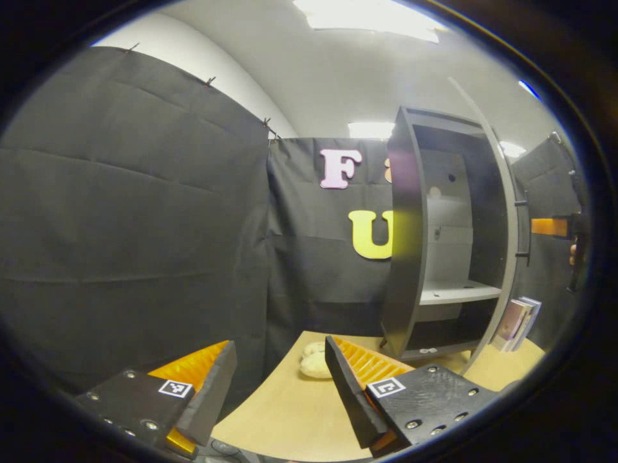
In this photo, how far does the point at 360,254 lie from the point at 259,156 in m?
0.936

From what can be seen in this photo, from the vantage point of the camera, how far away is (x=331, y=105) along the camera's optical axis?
8.406ft

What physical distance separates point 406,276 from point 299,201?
86.7cm

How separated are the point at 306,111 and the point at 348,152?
2.069 metres

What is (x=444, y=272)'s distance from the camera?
28.33 inches

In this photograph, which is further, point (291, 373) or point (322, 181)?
point (322, 181)

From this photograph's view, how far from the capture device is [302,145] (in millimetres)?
1421

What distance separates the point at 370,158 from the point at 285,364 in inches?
57.52

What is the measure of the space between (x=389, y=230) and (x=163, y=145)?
1.276 metres

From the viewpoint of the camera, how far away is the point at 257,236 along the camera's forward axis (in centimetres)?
111.0

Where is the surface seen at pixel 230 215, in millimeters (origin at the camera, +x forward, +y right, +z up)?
(932, -377, 87)

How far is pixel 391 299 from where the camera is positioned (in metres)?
0.699

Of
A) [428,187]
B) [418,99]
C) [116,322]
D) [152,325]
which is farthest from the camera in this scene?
[418,99]

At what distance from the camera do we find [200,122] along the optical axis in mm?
732

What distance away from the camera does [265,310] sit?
1.085 metres

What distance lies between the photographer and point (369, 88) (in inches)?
79.92

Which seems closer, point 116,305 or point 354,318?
point 116,305

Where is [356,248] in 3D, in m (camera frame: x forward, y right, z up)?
(1.186, 0.284, -0.113)

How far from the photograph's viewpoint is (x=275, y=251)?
3.872 feet

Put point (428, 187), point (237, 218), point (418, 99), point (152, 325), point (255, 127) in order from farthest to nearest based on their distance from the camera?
point (418, 99) → point (255, 127) → point (237, 218) → point (428, 187) → point (152, 325)

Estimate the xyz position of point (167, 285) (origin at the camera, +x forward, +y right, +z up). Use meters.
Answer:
(0.562, -0.479, -0.216)

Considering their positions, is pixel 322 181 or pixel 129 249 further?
pixel 322 181

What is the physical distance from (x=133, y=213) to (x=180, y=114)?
53.1cm
